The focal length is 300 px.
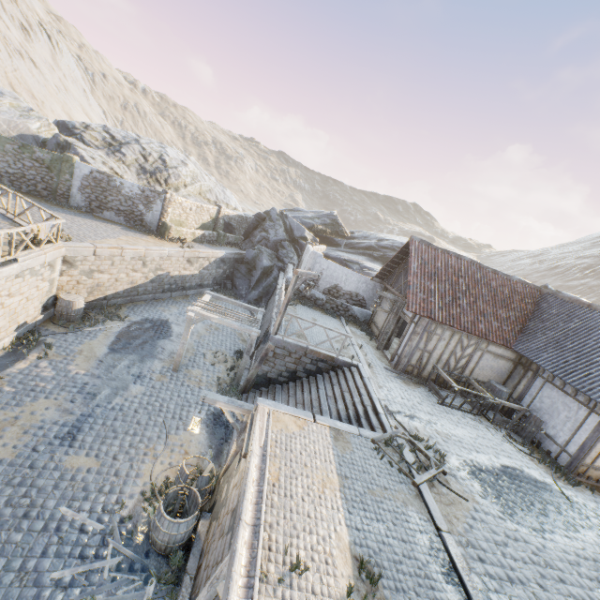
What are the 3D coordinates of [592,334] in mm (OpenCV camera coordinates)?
(11841, 1383, 12125)

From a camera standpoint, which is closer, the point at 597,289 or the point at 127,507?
the point at 127,507

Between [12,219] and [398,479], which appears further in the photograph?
[12,219]

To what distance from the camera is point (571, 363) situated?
11477mm

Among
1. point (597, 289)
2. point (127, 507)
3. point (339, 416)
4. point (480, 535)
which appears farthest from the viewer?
point (597, 289)

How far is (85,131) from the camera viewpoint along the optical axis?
25719 mm

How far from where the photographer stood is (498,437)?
11.6m

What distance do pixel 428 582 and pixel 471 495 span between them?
11.0 ft

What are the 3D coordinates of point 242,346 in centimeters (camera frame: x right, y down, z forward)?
(-345, 277, 1794)

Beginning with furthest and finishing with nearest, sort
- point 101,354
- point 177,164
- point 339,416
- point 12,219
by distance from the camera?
point 177,164 → point 12,219 → point 101,354 → point 339,416

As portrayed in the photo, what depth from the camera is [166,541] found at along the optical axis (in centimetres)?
685

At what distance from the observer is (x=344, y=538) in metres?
5.51

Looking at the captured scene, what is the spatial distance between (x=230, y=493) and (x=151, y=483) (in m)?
2.61

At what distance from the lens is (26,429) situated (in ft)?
28.2

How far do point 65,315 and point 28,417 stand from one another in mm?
6118

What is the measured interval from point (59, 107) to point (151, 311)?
52.1m

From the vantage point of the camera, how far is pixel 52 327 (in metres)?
13.2

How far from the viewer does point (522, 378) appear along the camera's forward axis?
1365 cm

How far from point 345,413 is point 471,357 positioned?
722 centimetres

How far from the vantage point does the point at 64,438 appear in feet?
28.8

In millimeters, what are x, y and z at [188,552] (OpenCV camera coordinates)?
(-2692, 6122, 7270)

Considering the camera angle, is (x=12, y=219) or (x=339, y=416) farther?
(x=12, y=219)

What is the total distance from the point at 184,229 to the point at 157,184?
7.52 m
